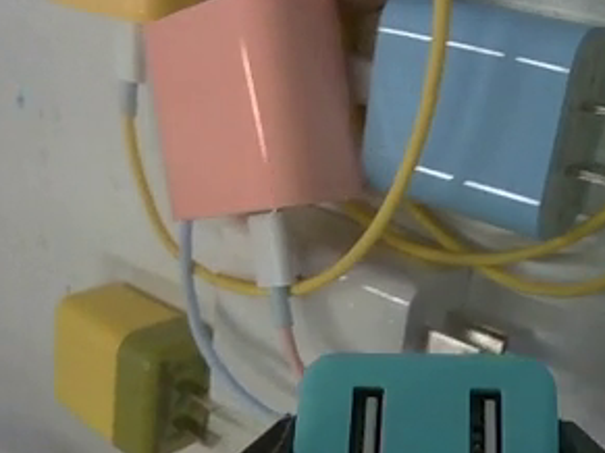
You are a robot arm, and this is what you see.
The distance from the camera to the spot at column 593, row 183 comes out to 0.171 m.
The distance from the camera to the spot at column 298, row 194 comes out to 0.158 m.
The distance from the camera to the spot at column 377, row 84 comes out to 0.168 m.
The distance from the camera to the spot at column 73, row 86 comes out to 0.274 m.
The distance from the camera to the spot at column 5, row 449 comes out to 0.350 m.
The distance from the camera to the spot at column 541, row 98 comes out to 0.149 m.
